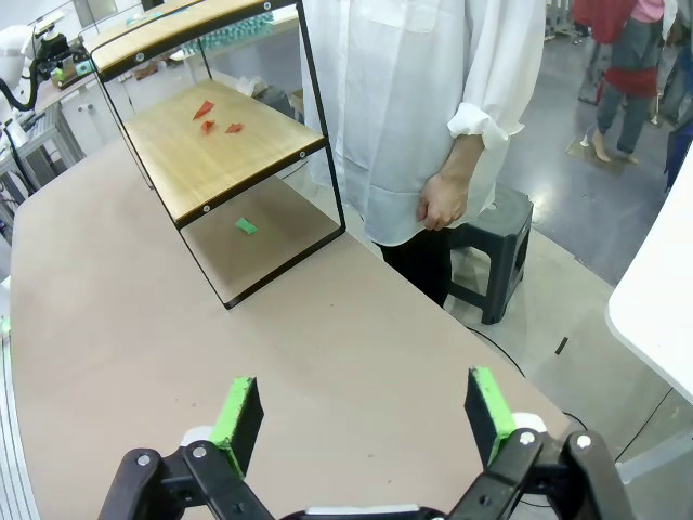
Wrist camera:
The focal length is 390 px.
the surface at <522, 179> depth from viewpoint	72 in
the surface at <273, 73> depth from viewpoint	140 in
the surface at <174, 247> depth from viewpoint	24 in
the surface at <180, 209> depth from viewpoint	16 in
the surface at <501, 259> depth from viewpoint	45 in
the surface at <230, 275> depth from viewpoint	22 in
